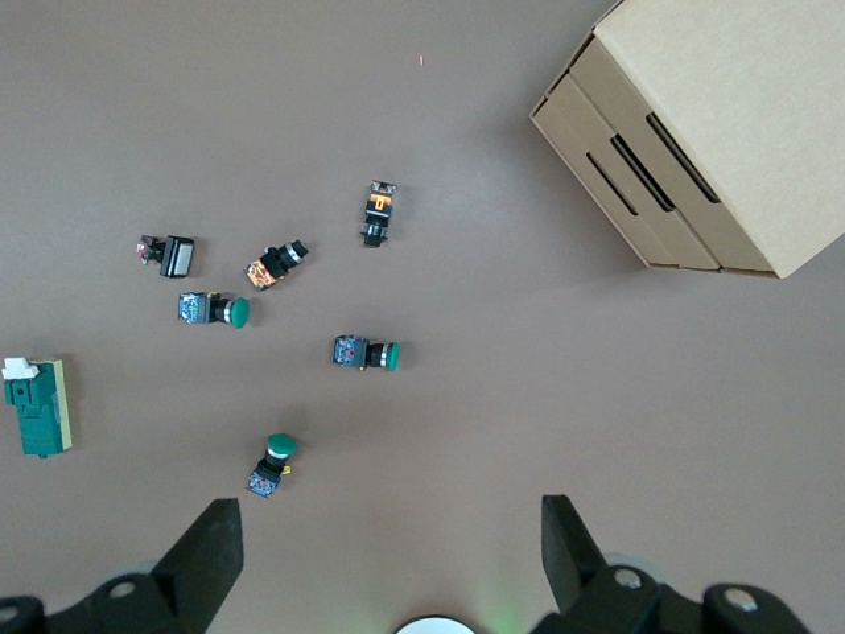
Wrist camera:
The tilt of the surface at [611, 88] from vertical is 1°.
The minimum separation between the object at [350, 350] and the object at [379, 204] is 4.4 inches.
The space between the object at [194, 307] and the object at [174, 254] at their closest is 0.8 inches.
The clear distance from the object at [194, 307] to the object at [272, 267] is 0.8 inches.
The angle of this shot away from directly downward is 8°.
